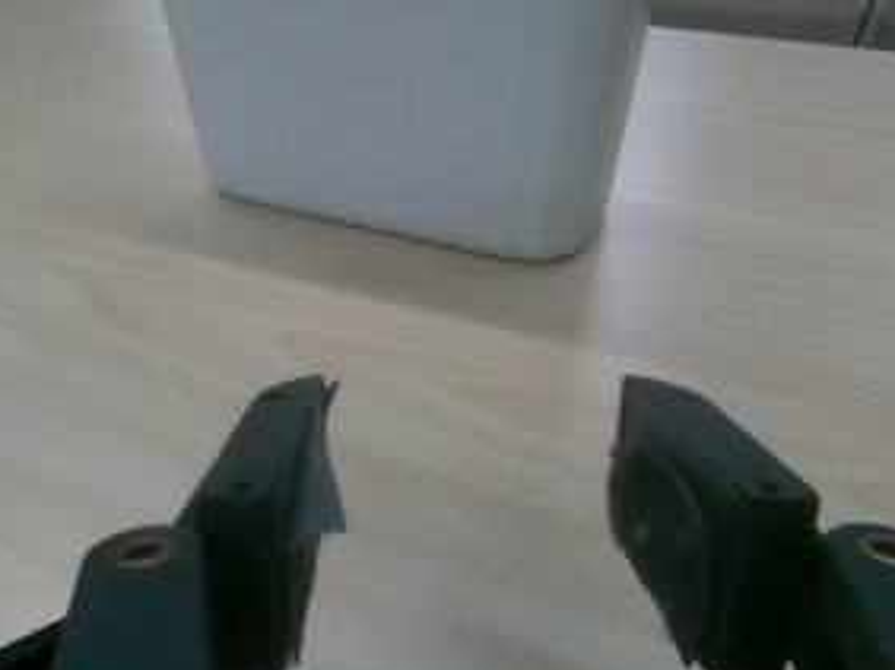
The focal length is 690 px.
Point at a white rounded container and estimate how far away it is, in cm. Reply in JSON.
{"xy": [411, 119], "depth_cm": 20.2}
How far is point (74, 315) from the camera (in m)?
0.204
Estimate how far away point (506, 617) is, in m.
0.133
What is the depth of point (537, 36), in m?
0.172
